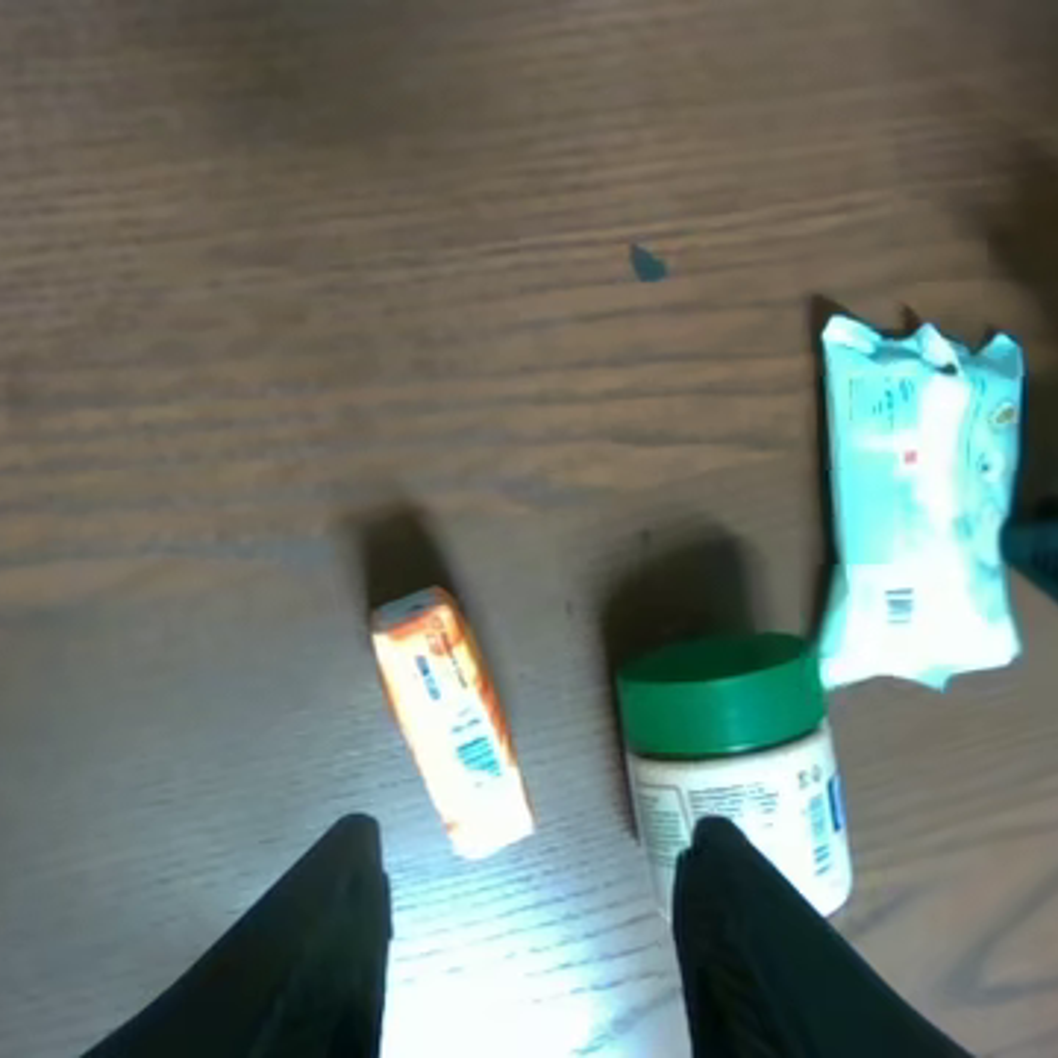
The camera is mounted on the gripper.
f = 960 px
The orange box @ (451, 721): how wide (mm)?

Roughly 29 millimetres.

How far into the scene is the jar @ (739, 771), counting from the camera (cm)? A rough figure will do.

Roughly 28 centimetres.

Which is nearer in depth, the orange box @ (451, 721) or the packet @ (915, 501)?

The orange box.

